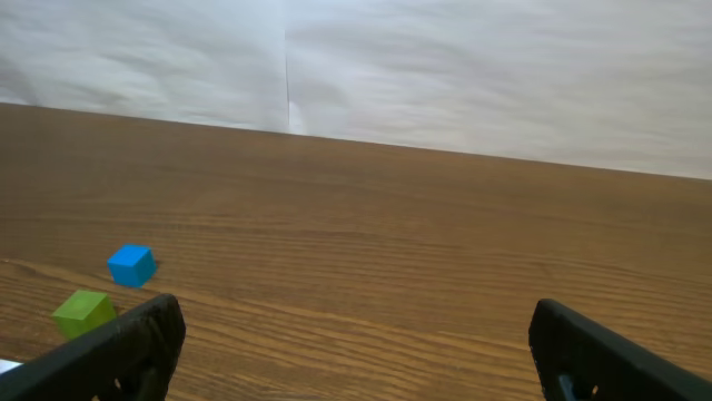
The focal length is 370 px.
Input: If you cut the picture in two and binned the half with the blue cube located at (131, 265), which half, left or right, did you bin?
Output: left
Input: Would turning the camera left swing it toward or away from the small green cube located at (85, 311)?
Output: toward
